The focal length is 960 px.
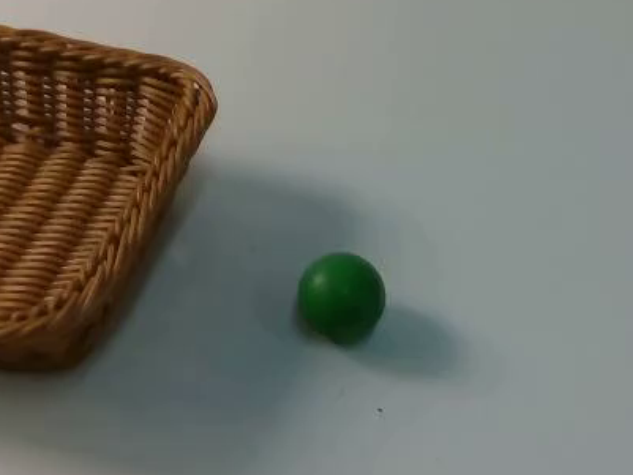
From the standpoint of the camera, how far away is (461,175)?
58.7 centimetres

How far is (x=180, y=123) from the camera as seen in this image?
508 mm

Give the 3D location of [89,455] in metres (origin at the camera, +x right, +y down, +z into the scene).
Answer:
(-0.105, 0.101, 0.446)

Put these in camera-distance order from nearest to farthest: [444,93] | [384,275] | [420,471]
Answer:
[420,471], [384,275], [444,93]

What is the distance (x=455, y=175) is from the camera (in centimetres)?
58.6

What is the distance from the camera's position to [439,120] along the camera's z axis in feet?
2.05

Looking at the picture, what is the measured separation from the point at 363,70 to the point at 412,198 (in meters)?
0.13

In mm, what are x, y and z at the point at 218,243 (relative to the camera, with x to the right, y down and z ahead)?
(-55, 4, 543)

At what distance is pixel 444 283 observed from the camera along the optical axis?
0.53 m

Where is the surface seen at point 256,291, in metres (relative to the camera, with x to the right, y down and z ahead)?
(-0.032, 0.029, 0.518)

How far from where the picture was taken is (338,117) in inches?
24.53

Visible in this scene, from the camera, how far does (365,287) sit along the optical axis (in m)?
0.47

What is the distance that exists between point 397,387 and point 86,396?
15.1cm

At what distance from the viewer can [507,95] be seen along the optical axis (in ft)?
2.11

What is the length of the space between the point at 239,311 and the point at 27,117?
0.17m

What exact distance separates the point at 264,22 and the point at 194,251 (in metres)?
0.23

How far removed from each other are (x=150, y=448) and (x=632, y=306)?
0.26 metres

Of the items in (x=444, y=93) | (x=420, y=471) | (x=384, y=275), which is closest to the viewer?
(x=420, y=471)

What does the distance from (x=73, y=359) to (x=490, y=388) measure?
0.680ft

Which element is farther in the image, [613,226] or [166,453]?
[613,226]

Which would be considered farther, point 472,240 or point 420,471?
point 472,240

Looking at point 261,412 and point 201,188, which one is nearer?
point 261,412

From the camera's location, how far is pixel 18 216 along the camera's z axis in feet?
1.75
